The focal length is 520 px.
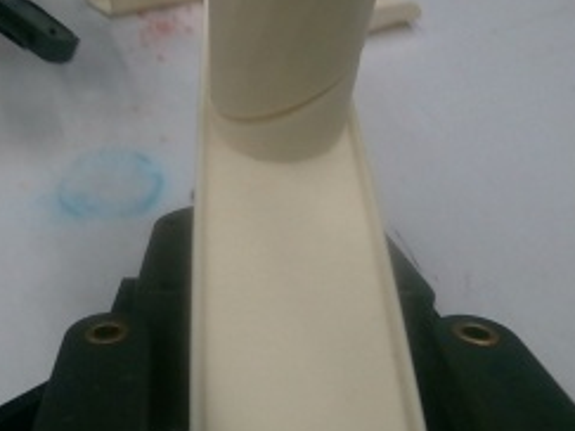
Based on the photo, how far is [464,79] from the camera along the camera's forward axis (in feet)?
0.951

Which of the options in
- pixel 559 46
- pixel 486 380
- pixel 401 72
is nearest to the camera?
pixel 486 380

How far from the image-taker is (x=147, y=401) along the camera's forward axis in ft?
0.192

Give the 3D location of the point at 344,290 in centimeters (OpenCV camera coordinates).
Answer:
(0.9, 1.2, 8.2)

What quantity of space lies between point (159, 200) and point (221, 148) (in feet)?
0.437

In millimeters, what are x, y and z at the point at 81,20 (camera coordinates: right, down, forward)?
(-130, -124, 315)

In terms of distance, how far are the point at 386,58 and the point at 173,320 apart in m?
0.254

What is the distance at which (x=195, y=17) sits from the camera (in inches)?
12.58

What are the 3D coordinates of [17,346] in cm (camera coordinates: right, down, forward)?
(-10.0, 4.9, 17.7)

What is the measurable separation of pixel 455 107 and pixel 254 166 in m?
0.204

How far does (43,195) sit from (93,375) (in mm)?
187

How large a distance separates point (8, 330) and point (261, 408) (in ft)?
0.502

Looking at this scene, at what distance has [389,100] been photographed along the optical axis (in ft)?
0.905

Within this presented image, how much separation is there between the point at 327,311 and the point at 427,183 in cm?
17.3

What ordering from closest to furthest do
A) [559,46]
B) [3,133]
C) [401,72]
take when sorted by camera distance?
[3,133] < [401,72] < [559,46]

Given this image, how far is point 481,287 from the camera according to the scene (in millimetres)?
206

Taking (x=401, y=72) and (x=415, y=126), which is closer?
(x=415, y=126)

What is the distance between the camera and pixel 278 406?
0.225 ft

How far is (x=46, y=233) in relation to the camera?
0.210 m

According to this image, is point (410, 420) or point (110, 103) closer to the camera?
point (410, 420)

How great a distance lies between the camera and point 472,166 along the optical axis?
0.248 metres

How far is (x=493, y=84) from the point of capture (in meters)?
0.288
